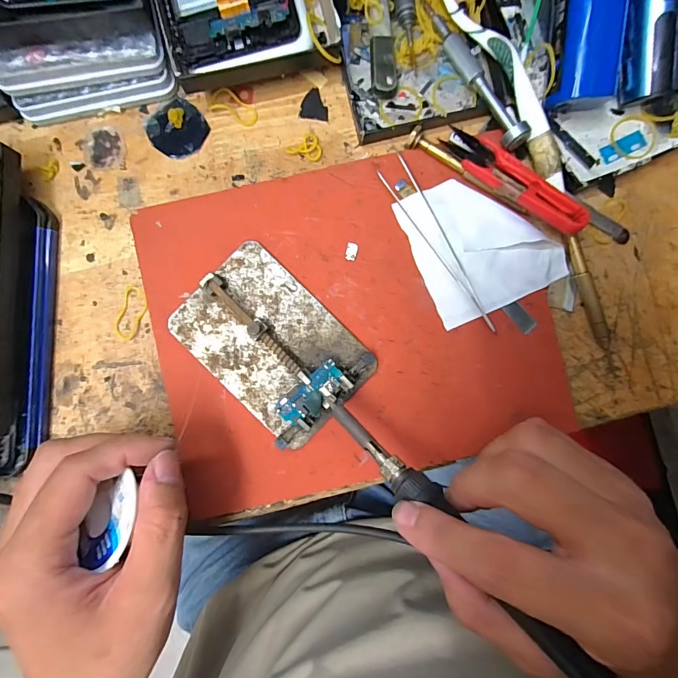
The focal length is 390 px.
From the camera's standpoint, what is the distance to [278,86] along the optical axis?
264 millimetres

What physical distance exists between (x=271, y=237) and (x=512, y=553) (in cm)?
21.3

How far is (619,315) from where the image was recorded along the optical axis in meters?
0.264

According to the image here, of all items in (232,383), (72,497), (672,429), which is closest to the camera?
(72,497)

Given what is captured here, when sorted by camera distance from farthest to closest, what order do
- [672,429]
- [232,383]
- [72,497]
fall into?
[672,429]
[232,383]
[72,497]

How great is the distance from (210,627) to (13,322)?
0.982ft

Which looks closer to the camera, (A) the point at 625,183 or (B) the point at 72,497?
(B) the point at 72,497

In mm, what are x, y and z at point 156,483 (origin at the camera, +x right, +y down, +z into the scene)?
(-89, 71, 193)

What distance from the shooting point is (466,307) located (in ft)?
0.840

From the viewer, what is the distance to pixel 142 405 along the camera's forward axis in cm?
26.0

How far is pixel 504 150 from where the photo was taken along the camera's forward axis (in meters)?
0.246

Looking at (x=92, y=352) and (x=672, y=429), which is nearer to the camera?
(x=92, y=352)

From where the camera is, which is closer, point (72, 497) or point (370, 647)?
point (72, 497)

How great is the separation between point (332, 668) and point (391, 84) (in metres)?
0.371

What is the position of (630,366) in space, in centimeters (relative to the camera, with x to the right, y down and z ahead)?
(19.3, 1.8, 26.2)

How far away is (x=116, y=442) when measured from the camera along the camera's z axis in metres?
0.193

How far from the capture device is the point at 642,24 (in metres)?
0.231

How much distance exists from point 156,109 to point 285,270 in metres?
0.137

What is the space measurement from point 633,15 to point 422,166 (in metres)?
0.145

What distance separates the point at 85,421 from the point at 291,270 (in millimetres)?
167

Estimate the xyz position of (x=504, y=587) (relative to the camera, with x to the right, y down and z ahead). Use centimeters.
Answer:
(6.2, 9.3, 14.8)

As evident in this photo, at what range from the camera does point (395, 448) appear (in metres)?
0.257

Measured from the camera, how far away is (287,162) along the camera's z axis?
0.263 metres
